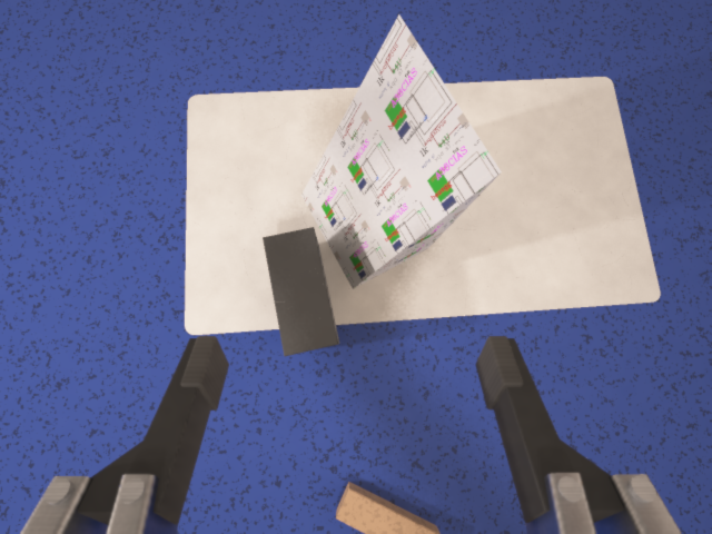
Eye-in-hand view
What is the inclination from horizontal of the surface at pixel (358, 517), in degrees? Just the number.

0

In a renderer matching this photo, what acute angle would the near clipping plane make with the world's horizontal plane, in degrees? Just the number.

11

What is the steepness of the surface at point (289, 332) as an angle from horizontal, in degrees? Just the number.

0

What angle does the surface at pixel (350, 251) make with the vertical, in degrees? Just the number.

26

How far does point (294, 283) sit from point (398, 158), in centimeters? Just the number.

12

